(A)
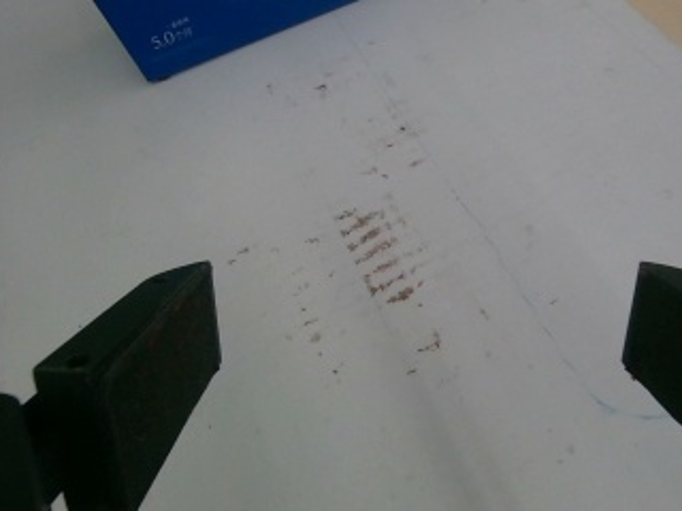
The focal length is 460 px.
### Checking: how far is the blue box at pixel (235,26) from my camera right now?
Roughly 369 millimetres from the viewpoint.

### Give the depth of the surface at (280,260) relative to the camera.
About 290 millimetres from the camera.

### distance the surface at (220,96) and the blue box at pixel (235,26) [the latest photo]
I get 59 millimetres.

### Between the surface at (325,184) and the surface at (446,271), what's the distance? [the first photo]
It's about 101 millimetres.

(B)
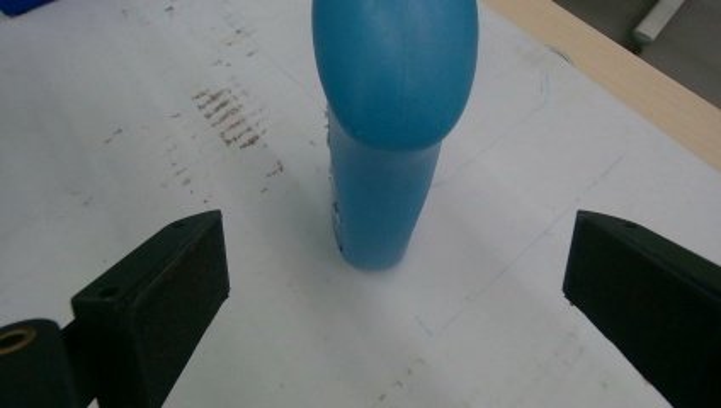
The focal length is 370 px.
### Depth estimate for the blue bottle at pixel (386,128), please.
Close to 110 millimetres.

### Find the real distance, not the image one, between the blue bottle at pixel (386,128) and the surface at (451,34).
Best guess: 32 millimetres.

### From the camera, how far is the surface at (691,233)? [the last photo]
The camera is 254 millimetres from the surface at (691,233).

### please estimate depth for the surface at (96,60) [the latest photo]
317 millimetres from the camera.

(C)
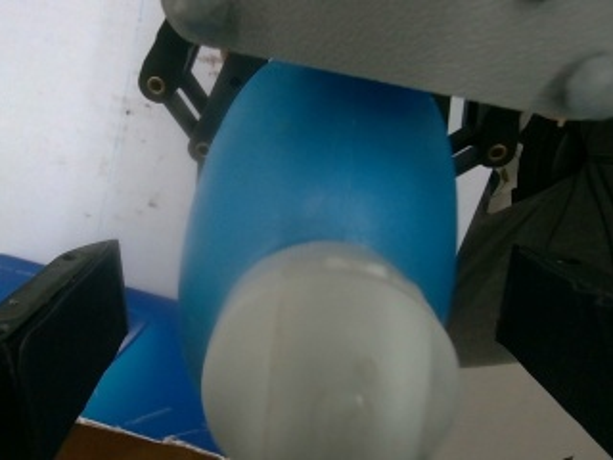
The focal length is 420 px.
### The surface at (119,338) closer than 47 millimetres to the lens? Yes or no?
No.

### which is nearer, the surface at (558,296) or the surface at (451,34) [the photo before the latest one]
The surface at (451,34), by the look of it.

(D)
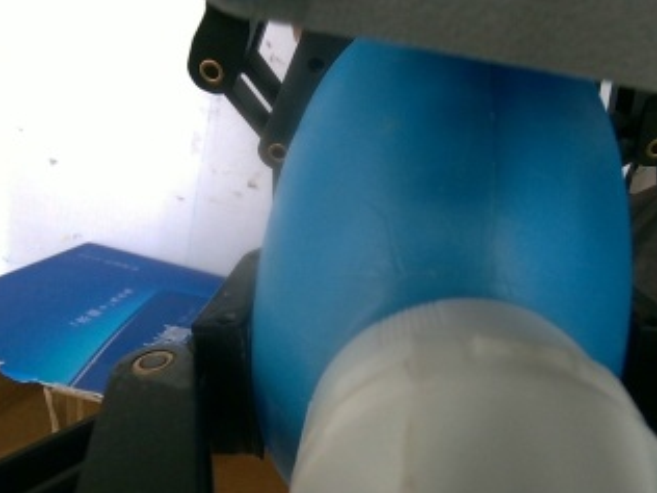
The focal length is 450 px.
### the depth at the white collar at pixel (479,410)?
Around 52 millimetres.

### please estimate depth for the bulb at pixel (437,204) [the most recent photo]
Around 72 millimetres.

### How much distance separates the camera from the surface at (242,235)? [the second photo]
Depth: 248 millimetres.

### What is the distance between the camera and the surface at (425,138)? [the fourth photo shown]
It's roughly 74 millimetres from the lens.

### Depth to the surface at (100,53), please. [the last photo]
Around 331 millimetres.

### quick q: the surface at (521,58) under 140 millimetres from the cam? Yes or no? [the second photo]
No.

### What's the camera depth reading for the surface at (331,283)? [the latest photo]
Maybe 76 millimetres.

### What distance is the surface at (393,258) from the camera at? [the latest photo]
I'd say 73 millimetres.

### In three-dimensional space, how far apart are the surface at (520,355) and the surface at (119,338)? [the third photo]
I'd say 107 millimetres.

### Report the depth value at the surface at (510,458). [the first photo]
Depth: 218 millimetres.

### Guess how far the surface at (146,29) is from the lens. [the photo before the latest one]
306 millimetres.

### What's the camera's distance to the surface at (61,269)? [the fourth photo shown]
That's 323 millimetres.

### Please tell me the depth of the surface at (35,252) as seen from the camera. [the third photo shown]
Roughly 341 millimetres.

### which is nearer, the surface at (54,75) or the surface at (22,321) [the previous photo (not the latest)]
The surface at (22,321), I think.

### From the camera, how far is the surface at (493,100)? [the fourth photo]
The depth is 74 millimetres.

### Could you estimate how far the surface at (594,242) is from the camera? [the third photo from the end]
It's roughly 84 millimetres from the lens.

